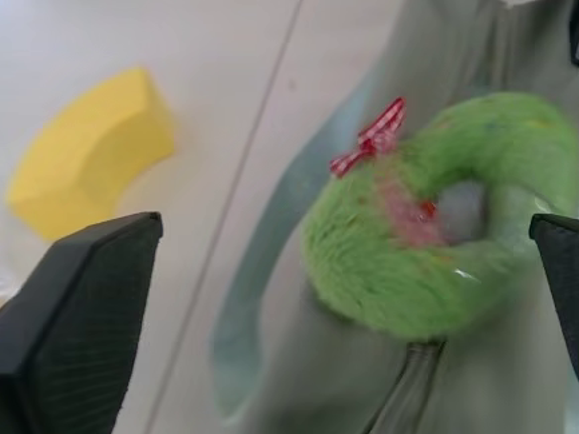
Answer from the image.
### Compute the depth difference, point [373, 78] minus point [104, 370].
~0.117 m

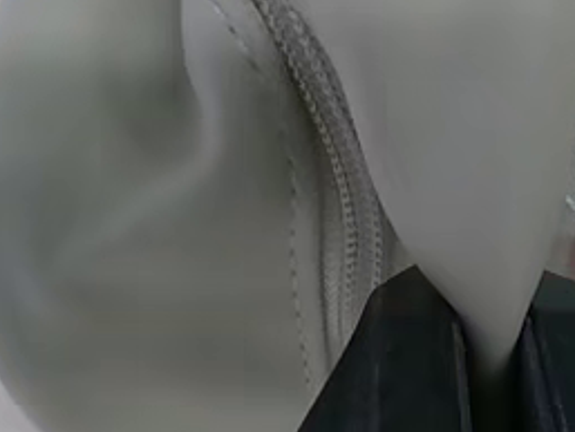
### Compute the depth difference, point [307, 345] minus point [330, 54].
~0.033 m

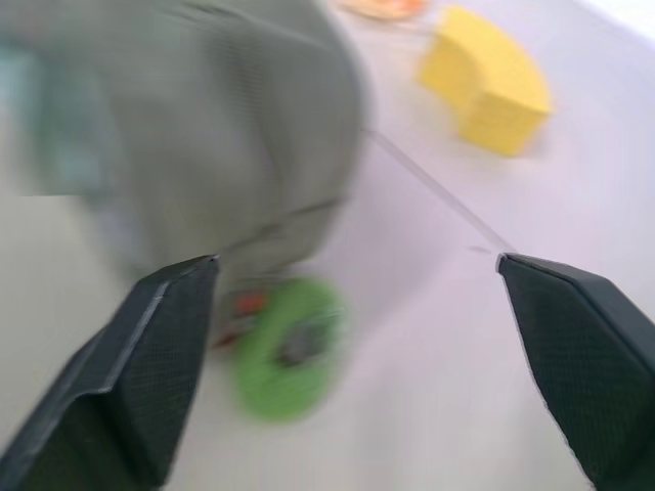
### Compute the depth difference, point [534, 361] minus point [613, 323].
~0.022 m

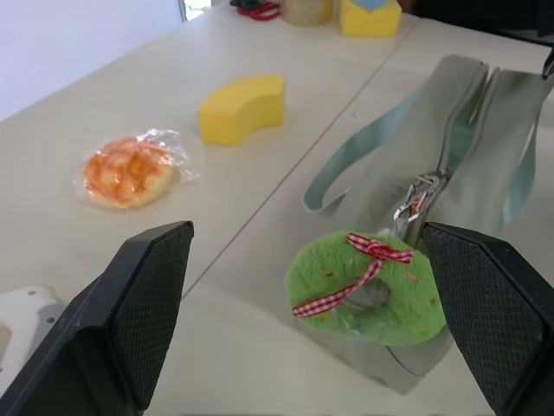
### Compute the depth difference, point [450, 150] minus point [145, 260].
~0.141 m

